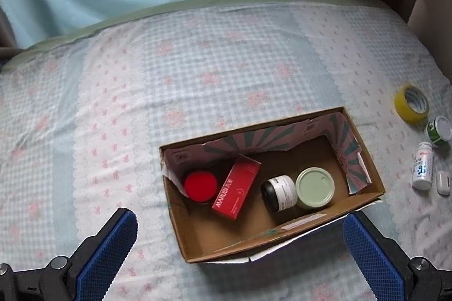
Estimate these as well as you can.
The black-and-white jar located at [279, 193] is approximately 5.2 cm in width.
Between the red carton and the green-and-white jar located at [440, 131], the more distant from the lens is the green-and-white jar.
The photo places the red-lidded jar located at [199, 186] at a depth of 38.0 cm.
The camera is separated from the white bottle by 41.9 cm.
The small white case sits 42.5 cm from the camera.
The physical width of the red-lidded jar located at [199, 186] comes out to 5.5 cm.
